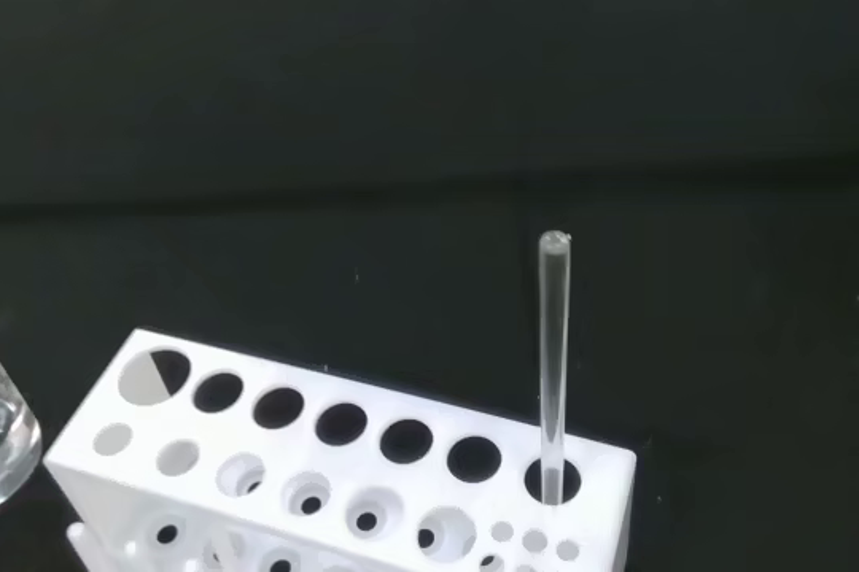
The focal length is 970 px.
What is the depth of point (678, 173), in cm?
61.9
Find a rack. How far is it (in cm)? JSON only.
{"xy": [347, 471], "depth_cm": 38.1}
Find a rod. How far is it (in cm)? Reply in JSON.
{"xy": [554, 358], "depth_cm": 28.4}
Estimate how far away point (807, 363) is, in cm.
50.9
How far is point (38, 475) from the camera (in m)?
0.49
